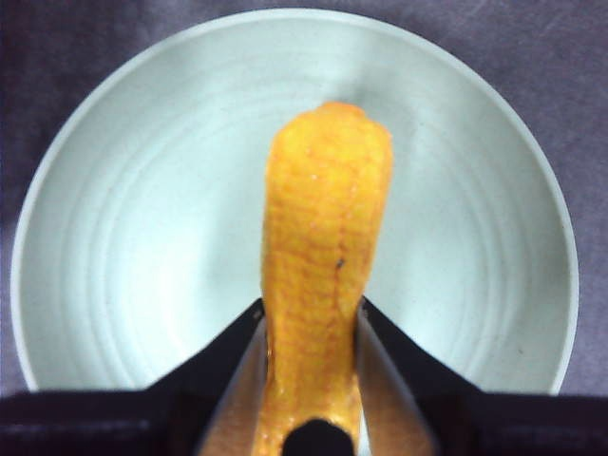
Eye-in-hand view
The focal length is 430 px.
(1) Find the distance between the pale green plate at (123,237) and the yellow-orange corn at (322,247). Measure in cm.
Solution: The distance from the pale green plate at (123,237) to the yellow-orange corn at (322,247) is 9.9 cm.
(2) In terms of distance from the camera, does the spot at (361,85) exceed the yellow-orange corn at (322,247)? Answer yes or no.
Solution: Yes.
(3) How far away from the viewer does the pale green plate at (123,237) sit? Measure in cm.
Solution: The estimated depth of the pale green plate at (123,237) from the camera is 17.1 cm.
